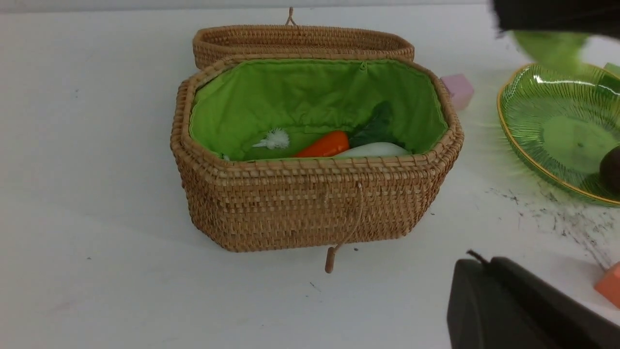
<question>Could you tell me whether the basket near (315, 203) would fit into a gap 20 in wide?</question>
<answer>yes</answer>
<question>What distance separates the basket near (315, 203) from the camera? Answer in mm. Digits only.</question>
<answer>372</answer>
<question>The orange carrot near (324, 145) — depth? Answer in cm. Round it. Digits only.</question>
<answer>49</answer>
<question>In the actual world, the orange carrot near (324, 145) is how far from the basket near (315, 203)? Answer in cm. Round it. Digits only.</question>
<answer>13</answer>
